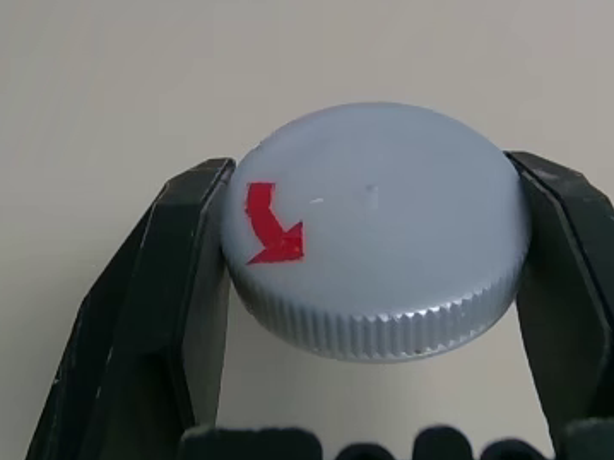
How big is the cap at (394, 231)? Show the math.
Physical size ≈ 4.8 cm
Edge pixels: (223, 231), (529, 231)
Size in pixels = 529 - 223 = 306 px
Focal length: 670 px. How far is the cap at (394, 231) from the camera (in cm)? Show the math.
Distance = focal length · physical size / size in pixels = 670 · 4.8 / 306 = 10.5 cm
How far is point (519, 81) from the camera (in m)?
0.272
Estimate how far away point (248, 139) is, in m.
0.271
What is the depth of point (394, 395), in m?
0.196
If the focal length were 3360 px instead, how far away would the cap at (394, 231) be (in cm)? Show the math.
Distance = focal length · physical size / size in pixels = 3360 · 4.8 / 306 = 52.7 cm
